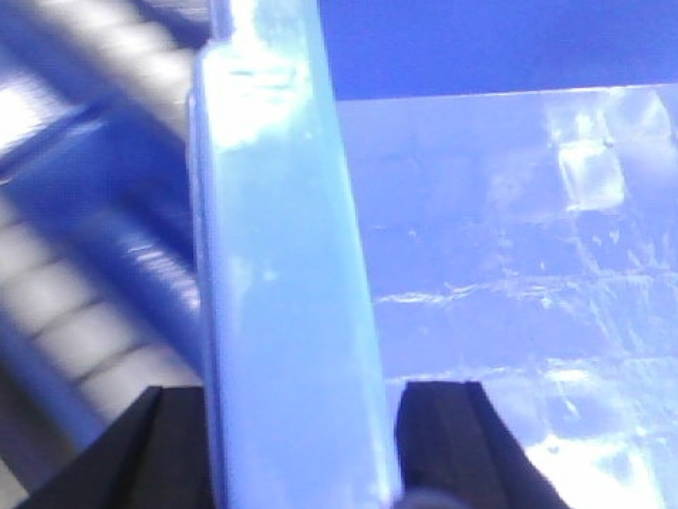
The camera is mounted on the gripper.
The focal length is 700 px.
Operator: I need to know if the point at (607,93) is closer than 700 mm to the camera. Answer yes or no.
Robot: yes
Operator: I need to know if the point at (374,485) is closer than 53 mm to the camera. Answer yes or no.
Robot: no
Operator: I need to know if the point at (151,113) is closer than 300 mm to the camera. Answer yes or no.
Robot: no
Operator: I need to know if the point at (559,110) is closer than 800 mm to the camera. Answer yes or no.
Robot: yes
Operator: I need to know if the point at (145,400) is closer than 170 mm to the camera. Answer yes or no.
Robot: yes
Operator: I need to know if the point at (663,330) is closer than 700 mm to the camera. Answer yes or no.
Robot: yes
